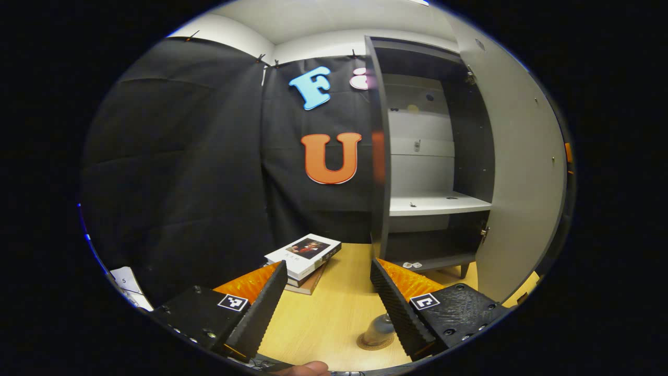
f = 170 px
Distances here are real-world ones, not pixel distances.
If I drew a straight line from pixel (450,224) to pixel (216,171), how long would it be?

105.2 centimeters.

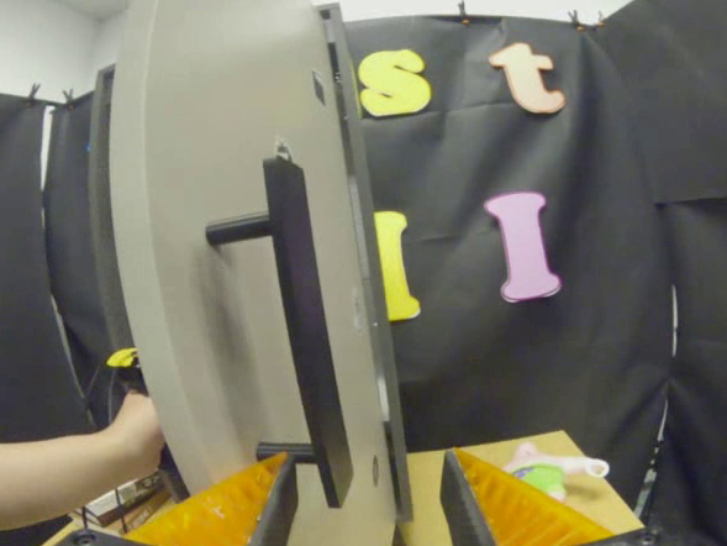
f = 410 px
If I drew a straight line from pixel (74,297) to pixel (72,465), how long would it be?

72.1 centimeters.

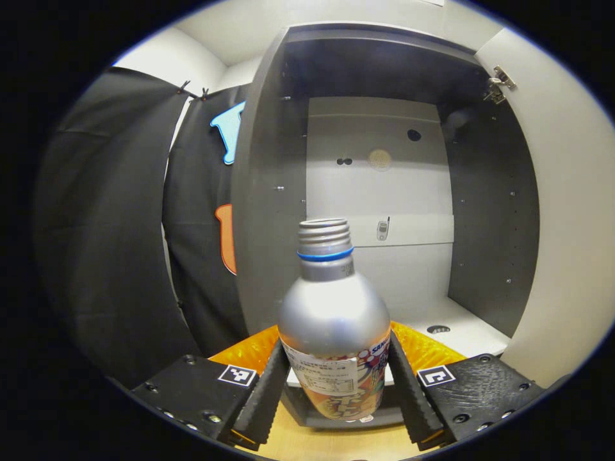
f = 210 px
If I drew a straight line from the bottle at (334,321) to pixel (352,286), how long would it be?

2.1 centimeters.

